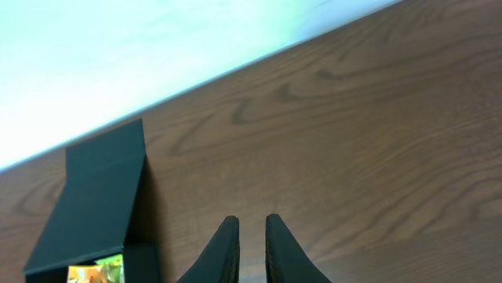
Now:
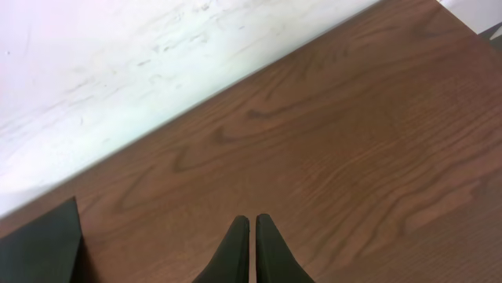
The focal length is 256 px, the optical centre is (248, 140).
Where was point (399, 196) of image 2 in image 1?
[478, 180]
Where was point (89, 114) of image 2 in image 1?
[159, 52]
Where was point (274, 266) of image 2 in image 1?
on the gripper
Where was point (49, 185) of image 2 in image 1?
[109, 120]
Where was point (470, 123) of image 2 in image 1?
out of view
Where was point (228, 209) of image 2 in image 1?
[286, 167]
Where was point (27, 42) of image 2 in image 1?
out of view
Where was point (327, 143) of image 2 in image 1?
[402, 114]
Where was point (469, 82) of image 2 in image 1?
out of view
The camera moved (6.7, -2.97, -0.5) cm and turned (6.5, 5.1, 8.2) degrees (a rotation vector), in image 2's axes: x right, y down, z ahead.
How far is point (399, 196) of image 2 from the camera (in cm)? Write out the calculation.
In image 1: (478, 180)
Lens distortion: small
Corrected for the turn = (478, 180) rotated by (-6.5, -5.1, -8.2) degrees = (448, 176)
Parallax in x = 448 − 399 = 49 px
Pixels from centre = 448 − 248 = 200 px
Depth = (focal length × move right − pixels from centre × move ahead) ÷ parallax = (256 × 6.7 − 200 × (-0.5)) ÷ 49 = (1715.2 − (-100)) ÷ 49 = 1815.2 ÷ 49 = 37.0 cm
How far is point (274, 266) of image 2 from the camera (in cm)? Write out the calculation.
In image 1: it moves with the camera, so can't triangulate
Depth ≈ 5.9 cm
